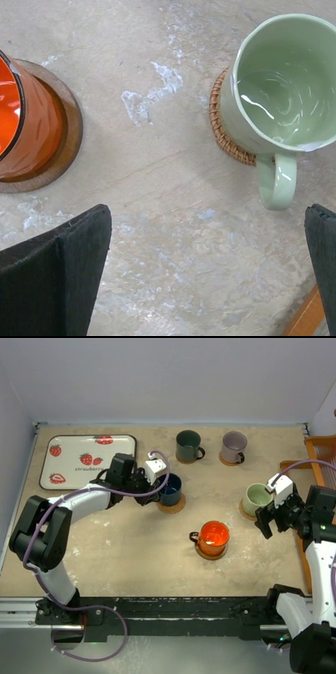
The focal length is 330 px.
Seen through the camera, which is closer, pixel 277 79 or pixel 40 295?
pixel 40 295

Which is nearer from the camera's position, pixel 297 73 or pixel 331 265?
pixel 331 265

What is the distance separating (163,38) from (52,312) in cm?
25.6

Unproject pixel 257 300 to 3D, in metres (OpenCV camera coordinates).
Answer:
(0.081, 0.120, 0.288)

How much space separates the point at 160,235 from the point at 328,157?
170 mm

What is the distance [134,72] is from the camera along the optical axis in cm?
29.7

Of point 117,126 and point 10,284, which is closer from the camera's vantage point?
point 10,284

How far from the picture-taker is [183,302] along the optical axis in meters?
0.29

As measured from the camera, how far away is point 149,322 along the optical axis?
288 millimetres

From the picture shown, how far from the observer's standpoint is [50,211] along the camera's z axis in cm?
29.2

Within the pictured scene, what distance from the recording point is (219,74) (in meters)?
0.30

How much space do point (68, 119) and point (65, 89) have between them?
0.087ft

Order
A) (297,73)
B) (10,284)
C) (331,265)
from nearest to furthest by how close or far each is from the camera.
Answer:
(10,284) < (331,265) < (297,73)

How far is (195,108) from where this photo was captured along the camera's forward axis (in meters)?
0.30

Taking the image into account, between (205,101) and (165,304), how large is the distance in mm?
183

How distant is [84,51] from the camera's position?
0.978 feet

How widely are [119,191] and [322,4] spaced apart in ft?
0.85

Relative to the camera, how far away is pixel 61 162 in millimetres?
285

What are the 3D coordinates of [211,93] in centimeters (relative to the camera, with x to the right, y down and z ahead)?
(3.9, -6.6, 29.6)

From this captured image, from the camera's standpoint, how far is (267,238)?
11.43 inches

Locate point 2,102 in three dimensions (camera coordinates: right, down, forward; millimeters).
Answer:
(-127, -50, 275)

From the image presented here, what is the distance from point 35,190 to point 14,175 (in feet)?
0.11

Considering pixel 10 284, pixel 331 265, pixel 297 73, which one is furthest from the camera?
pixel 297 73
